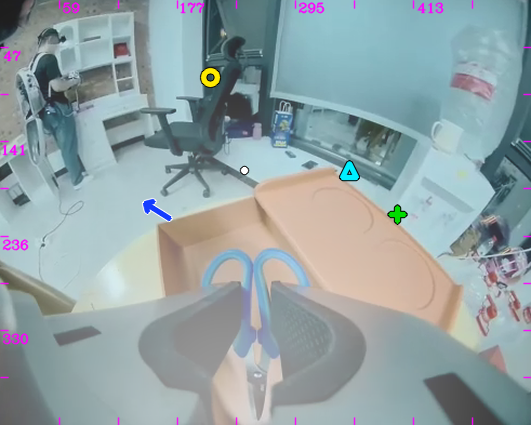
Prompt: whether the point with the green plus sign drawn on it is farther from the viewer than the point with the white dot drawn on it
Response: no

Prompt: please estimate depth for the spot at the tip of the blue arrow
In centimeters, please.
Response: It's roughly 124.1 cm from the lens.

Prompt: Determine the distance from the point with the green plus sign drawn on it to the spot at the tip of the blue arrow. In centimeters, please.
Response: About 172.2 cm, straight-line.

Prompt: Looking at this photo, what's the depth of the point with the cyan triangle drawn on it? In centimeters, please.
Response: Looks like 114.7 cm.

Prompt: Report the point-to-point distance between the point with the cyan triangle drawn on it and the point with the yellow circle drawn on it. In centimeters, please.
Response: roughly 180.4 cm

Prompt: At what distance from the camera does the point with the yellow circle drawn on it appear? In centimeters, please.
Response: Its depth is about 147.6 cm.

